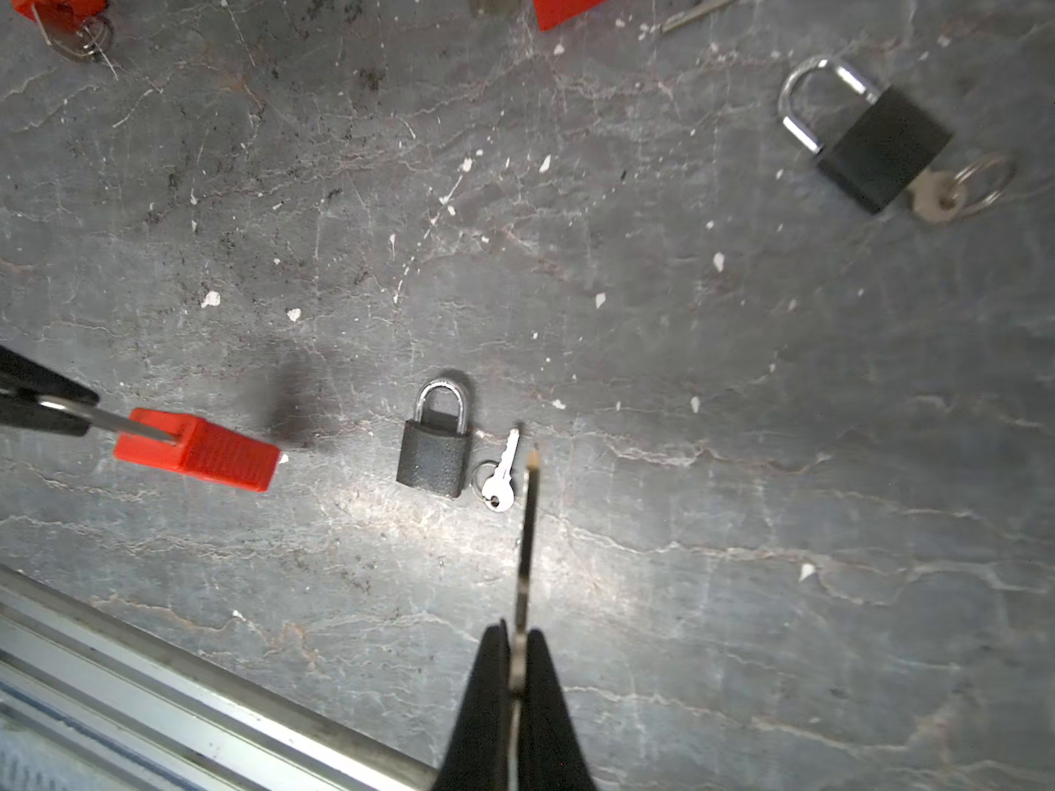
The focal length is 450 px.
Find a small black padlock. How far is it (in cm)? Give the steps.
Pixel: (432, 449)
Edges: (404, 431), (470, 441)
Size in pixels = sqrt((470 - 404)^2 + (441 - 431)^2) = 67 px
Real size ≈ 3.2 cm
Distance = focal length * real size / size in pixels = 450 * 3.2 / 67 = 21.5 cm
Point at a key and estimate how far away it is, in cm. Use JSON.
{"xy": [498, 492], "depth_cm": 21.1}
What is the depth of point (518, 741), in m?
0.066
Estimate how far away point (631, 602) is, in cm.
20.3
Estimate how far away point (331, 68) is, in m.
0.218
